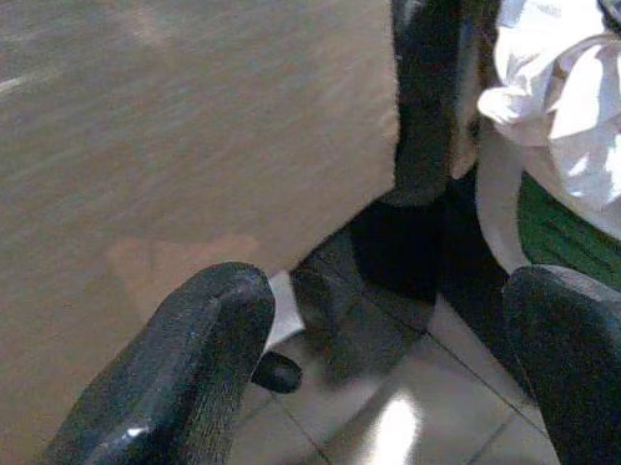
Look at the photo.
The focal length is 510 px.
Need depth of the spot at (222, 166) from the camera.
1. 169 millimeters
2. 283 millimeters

2

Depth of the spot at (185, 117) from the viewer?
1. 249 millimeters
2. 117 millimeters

1

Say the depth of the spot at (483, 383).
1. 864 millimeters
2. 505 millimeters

1

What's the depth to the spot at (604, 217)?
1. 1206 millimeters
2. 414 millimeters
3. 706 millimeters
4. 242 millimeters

2

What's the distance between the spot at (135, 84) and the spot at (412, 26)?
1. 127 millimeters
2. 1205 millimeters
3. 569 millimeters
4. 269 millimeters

4

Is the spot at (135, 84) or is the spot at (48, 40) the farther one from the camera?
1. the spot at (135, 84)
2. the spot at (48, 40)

1

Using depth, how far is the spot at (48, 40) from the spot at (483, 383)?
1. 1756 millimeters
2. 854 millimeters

2

